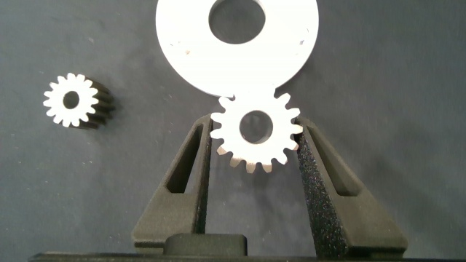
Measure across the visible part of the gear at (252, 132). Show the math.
Actual span: about 3.9 cm
Edges: (215, 138), (300, 126)
Apparent span = sqrt((300 - 215)^2 + (138 - 126)^2) = 86 px
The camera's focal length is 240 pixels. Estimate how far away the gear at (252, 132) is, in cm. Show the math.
Distance from the camera = focal length * actual span / apparent span = 240 * 3.9 / 86 = 10.9 cm
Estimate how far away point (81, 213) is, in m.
0.20
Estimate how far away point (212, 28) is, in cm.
21.1
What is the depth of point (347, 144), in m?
0.20
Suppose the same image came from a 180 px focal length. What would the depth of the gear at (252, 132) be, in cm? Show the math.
Distance from the camera = focal length * actual span / apparent span = 180 * 3.9 / 86 = 8.2 cm
